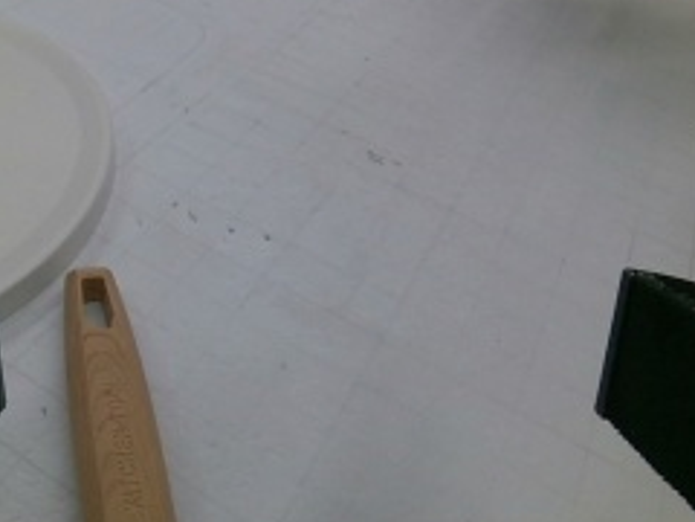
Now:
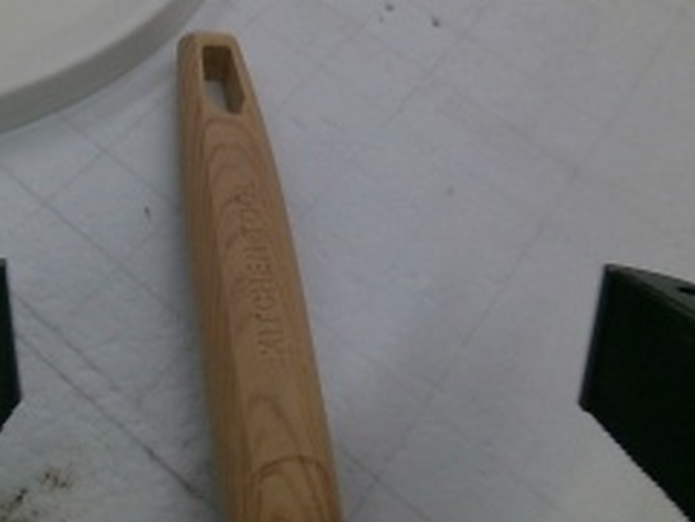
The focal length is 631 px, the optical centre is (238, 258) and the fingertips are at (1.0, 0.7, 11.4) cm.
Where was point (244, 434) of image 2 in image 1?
out of view
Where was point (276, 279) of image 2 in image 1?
[137, 451]
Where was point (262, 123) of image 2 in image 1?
[130, 332]
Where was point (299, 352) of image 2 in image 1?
[156, 505]
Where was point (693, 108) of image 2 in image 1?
[465, 279]
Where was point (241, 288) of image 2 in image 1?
[110, 461]
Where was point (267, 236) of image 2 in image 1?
[130, 419]
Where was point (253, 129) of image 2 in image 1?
[120, 338]
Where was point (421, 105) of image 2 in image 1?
[258, 302]
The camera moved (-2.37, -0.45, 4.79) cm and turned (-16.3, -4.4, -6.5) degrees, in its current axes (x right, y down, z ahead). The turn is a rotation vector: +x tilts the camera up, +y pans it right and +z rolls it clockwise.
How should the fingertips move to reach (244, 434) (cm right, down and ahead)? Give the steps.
Match in image 1: out of view, so can't triangulate
Depth by eye ≈ 11.1 cm
Right of the camera = (x - centre x) · depth / focal length = (244 - 238) · 11.1 / 631 = 0.1 cm
Down from the camera = (y - centre y) · depth / focal length = (434 - 258) · 11.1 / 631 = 3.1 cm
From the fingertips = (right, down, depth) - fingertips = (0.1, 3.1, 11.1) - (1.0, 0.7, 11.4) = (-0.9, 2.4, -0.3) cm
Between the fingers? no
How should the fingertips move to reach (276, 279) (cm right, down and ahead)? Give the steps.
Match in image 1: (137, 451)
Lens distortion: small
With the camera's turn undone = (137, 451) rotated by (16.3, 4.4, 6.5) degrees = (179, 256)
Shift in x = 179 - 276 = -97 px
Pixels from centre = 179 - 238 = -59 px
Depth = (focal length · move right - pixels from centre · move ahead) / shift = (631 · (-2.37) - (-59) · 4.79) / (-97) = (-1495.47 - (-282.61)) / (-97) = -1212.86 / (-97) = 12.5 cm
Right of the camera = (x - centre x) · depth / focal length = (276 - 238) · 12.5 / 631 = 0.8 cm
Down from the camera = (y - centre y) · depth / focal length = (279 - 258) · 12.5 / 631 = 0.4 cm
From the fingertips = (right, down, depth) - fingertips = (0.8, 0.4, 12.5) - (1.0, 0.7, 11.4) = (-0.2, -0.3, 1.1) cm
Between the fingers? maybe
